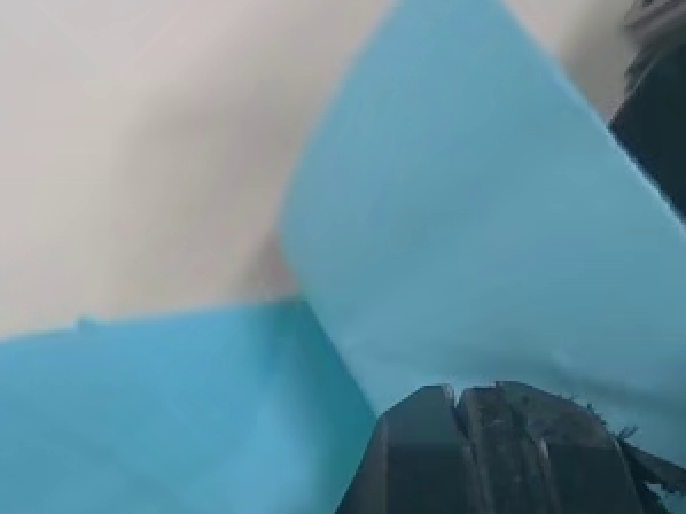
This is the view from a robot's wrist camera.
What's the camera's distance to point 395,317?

Roughly 11.1cm.

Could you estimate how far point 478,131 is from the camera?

Roughly 10.3cm.

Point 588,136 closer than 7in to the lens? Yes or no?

Yes.

